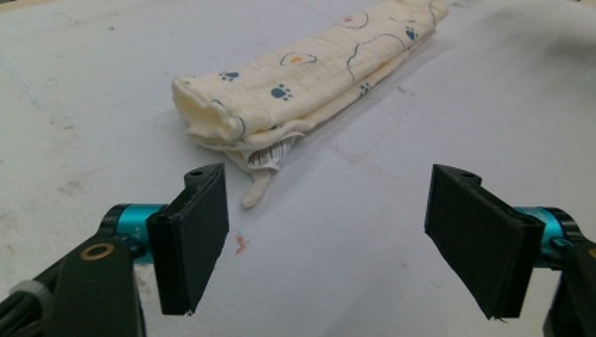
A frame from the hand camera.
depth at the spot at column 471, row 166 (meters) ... 0.212
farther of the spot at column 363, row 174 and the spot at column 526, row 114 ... spot at column 526, row 114
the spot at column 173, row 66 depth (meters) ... 0.264
